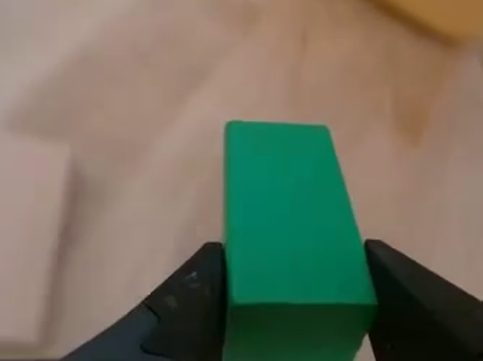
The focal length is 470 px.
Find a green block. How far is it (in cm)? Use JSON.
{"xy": [302, 305], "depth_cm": 8.7}
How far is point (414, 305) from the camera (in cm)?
7.6
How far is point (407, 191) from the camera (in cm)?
19.2
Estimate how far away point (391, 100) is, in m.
0.215
